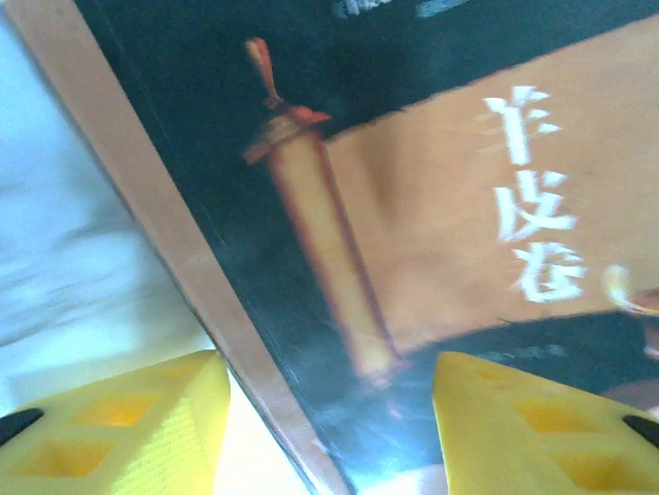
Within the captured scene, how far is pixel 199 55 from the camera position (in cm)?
7.4

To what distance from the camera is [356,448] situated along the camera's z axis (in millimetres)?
128

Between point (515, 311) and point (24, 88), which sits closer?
point (24, 88)

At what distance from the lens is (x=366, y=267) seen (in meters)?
0.099

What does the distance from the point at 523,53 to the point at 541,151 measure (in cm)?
2.2

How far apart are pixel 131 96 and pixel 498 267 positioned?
0.301 ft

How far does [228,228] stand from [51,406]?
4.5cm

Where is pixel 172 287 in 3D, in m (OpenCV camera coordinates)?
(-0.035, 0.009, 0.091)

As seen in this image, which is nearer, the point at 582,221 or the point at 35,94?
the point at 35,94

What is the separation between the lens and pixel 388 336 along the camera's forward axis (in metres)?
0.110

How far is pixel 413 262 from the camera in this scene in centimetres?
10.0

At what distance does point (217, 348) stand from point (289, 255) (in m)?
0.030

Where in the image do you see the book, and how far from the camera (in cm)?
(443, 227), 9.7 cm

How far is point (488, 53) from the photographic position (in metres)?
0.081

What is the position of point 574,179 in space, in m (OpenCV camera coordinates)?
(0.058, -0.016, 0.094)

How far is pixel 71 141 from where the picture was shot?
74 mm

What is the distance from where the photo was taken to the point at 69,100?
0.072m

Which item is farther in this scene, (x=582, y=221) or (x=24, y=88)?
(x=582, y=221)
